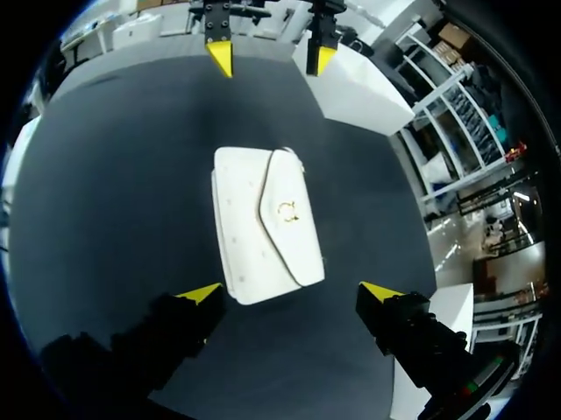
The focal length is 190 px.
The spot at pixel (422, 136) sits 2151 mm from the camera.
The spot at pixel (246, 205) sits 222 mm from the camera.
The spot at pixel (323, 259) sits 310 mm from the camera.
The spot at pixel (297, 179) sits 265 mm from the camera.
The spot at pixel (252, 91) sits 369 mm from the camera.
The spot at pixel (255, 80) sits 388 mm from the camera.
